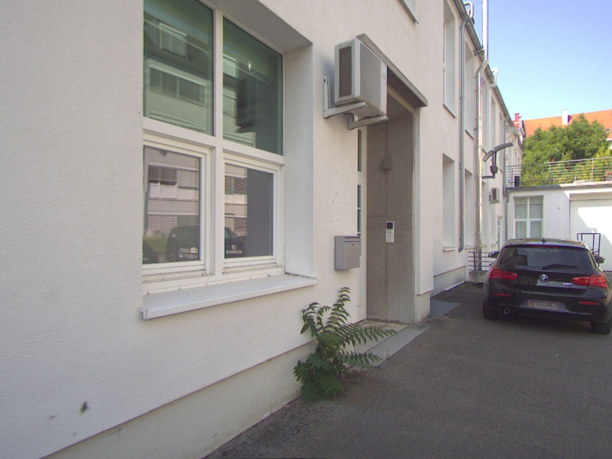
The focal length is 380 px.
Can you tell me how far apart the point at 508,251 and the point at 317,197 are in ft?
13.9

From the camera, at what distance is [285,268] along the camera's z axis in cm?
363

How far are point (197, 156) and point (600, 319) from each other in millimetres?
6123

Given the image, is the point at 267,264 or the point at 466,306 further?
the point at 466,306

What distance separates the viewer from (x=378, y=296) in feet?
21.0

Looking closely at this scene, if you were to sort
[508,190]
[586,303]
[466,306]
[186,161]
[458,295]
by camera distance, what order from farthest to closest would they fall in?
[508,190]
[458,295]
[466,306]
[586,303]
[186,161]

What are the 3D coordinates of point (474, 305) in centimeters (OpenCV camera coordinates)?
(343, 150, 788)

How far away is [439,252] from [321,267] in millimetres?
6976

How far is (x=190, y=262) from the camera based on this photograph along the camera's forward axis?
2774mm

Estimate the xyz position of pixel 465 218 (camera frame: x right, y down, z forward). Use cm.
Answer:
(553, -35, 1340)

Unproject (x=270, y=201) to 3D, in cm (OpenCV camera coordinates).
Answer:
(-35, -26, 365)

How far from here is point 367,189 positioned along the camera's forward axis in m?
6.51

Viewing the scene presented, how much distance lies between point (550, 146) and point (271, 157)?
5036cm

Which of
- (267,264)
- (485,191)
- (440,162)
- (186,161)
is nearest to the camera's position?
(186,161)

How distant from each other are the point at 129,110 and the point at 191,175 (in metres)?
0.70

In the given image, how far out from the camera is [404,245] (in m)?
6.23

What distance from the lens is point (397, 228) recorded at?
20.5 ft

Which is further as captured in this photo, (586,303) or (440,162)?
(440,162)

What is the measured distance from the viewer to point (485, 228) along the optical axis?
15708 millimetres

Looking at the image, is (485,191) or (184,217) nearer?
(184,217)

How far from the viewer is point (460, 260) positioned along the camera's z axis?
12.0 m

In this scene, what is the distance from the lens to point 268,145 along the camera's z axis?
377 centimetres

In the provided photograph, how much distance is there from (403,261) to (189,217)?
4.25 meters
